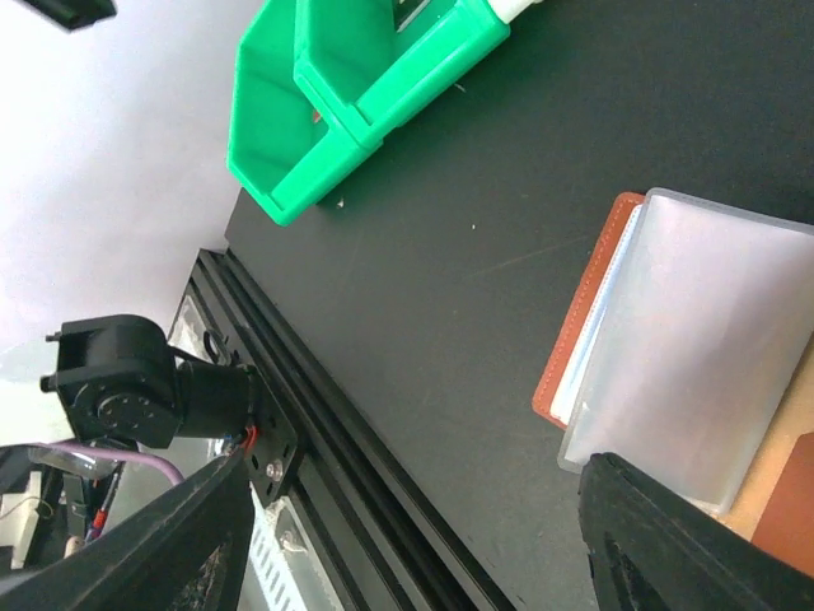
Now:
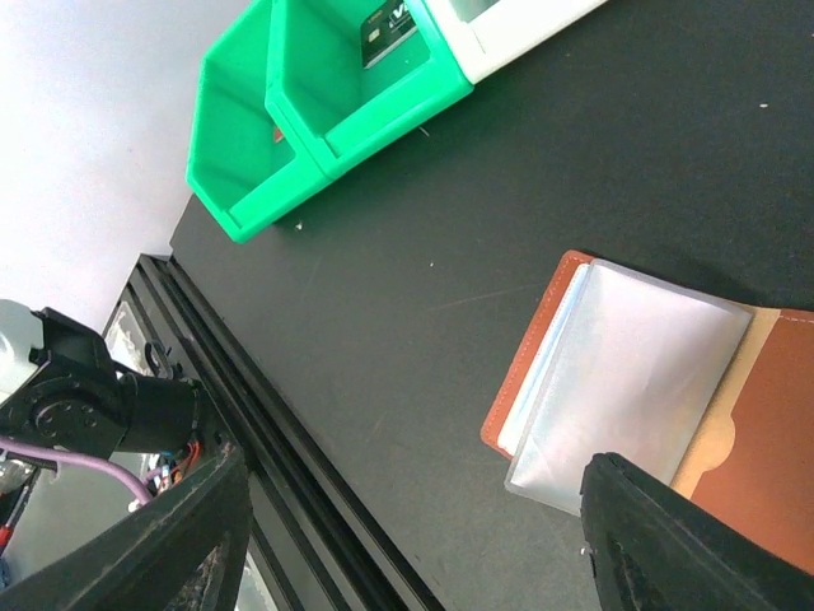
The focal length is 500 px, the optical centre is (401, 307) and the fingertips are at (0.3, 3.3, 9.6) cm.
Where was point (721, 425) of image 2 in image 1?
out of view
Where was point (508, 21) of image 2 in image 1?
out of view
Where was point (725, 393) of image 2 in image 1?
out of view
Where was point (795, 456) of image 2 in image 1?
out of view
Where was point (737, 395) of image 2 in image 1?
out of view
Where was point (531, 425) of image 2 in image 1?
[585, 391]
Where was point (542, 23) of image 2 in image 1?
out of view
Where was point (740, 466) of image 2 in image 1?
out of view
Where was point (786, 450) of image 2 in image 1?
out of view
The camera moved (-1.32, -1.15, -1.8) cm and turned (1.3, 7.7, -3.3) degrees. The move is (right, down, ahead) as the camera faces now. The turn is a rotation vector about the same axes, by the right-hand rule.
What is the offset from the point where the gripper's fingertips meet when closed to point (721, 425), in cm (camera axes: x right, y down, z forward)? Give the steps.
Match in image 1: out of view, so can't triangulate
Estimated depth ~ 17.4 cm
Right of the camera ~ 11.3 cm
Down from the camera ~ 4.2 cm
From the fingertips = (right, down, depth) - fingertips = (11.3, 4.2, 17.4) - (0.3, 3.3, 9.6) = (11.0, 0.9, 7.8) cm
Between the fingers? no
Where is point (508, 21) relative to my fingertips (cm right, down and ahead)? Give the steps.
Match in image 1: out of view, so can't triangulate
Estimated depth ~ 26.0 cm
Right of the camera ~ 5.6 cm
Down from the camera ~ -15.1 cm
From the fingertips = (right, down, depth) - fingertips = (5.6, -15.1, 26.0) - (0.3, 3.3, 9.6) = (5.3, -18.4, 16.4) cm
Between the fingers? no
